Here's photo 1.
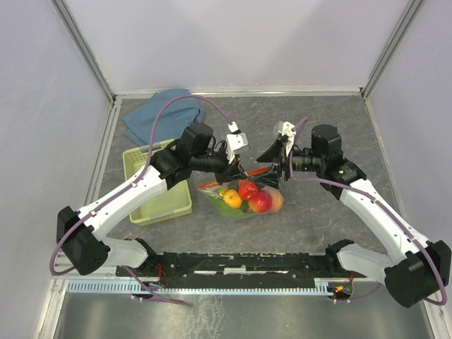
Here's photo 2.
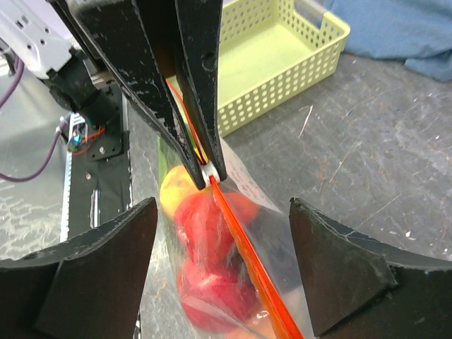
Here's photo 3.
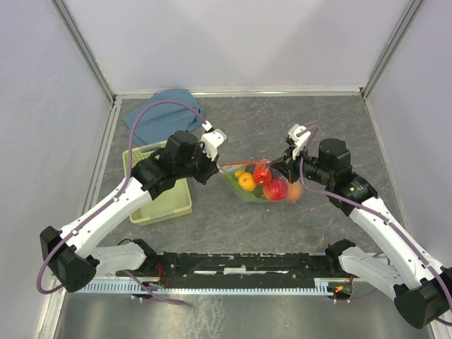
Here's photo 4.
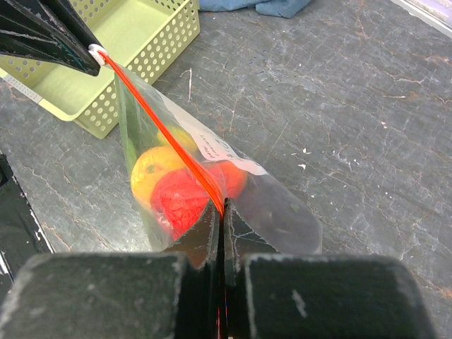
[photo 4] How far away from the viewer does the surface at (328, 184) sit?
about 388 mm
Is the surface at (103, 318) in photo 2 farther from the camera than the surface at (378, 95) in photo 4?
no
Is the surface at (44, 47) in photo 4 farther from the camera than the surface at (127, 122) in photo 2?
no
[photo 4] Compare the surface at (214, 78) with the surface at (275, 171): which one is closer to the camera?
the surface at (275, 171)
